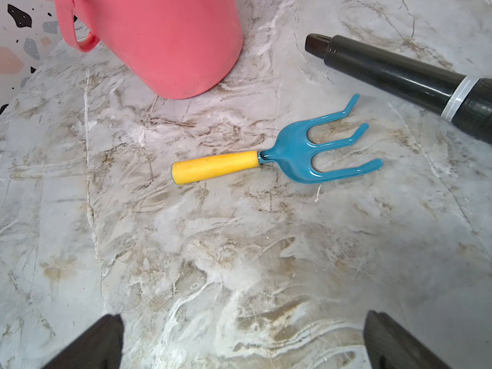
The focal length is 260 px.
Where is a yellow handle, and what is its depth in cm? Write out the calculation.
Pixel: (206, 167)
Opposite edges: (172, 174), (257, 159)
Apparent span = √((257 - 172)² + (174 - 159)²) = 86 px
Actual span ≈ 9.8 cm
Distance from the camera = focal length · actual span / apparent span = 260 · 9.8 / 86 = 29.6 cm
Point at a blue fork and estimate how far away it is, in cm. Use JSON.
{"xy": [293, 150], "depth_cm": 27.2}
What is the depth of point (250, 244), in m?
0.257
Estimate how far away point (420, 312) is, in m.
0.197
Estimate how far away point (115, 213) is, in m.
0.324
